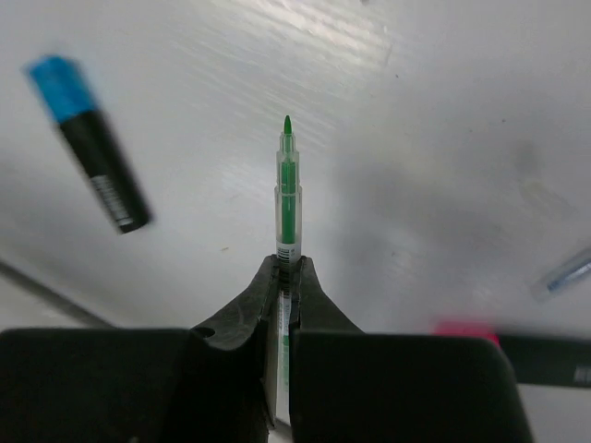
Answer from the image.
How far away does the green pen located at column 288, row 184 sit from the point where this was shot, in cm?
12.5 cm
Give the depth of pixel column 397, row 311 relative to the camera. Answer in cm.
20.7 cm
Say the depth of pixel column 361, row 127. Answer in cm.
17.8 cm
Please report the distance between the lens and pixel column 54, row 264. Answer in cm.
26.8 cm
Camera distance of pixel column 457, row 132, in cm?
16.8 cm
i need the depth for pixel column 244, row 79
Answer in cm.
18.5 cm
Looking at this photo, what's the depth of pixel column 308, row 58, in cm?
17.3 cm
